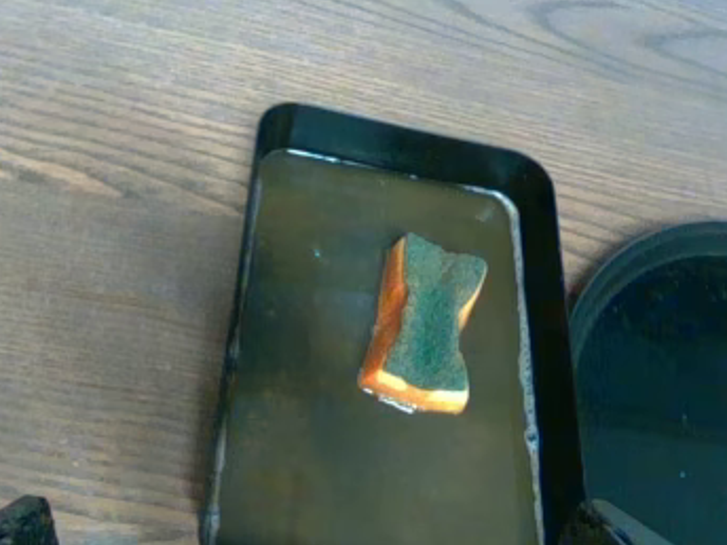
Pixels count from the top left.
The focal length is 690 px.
Work out which of the point at (670,58) and the point at (588,317) is closer to the camera. the point at (588,317)
Work out which of the point at (66,74) and the point at (3,476) is closer to the camera. the point at (3,476)
Work out which of the point at (457,22) and the point at (339,195) is closer to the camera. the point at (339,195)
